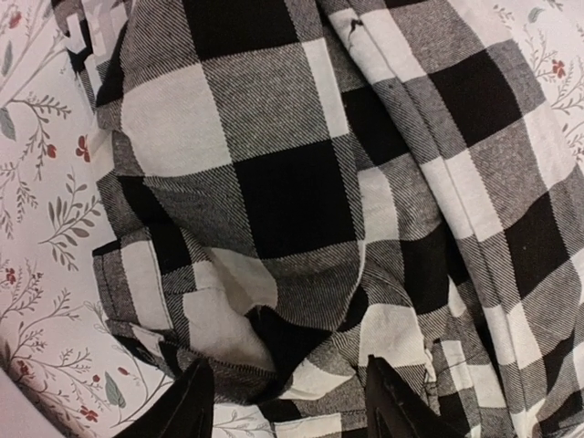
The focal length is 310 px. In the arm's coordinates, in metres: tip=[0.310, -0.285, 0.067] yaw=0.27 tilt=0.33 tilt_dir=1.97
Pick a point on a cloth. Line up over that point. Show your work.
Cloth: at (329, 198)
Going straight down, the gripper lands at: (292, 343)
Error right in the picture ≈ 0.013 m
Error up in the picture ≈ 0.055 m
Picture right, in the arm's axes = (cos(yaw), sin(yaw)) = (cos(0.27), sin(0.27)) = (0.964, 0.267)
Picture up, in the arm's axes = (-sin(yaw), cos(yaw)) = (-0.267, 0.964)
Move = error right × picture right + error up × picture up = 0.013 × (0.964, 0.267) + 0.055 × (-0.267, 0.964) = (-0.002, 0.056) m
New position = tip + move = (0.310, -0.285) + (-0.002, 0.056) = (0.308, -0.229) m
Length of the move = √((-0.002)² + 0.056²) = 0.056 m
Already lined up (within 0.02 m)? 0.056 ≥ 0.02, so no
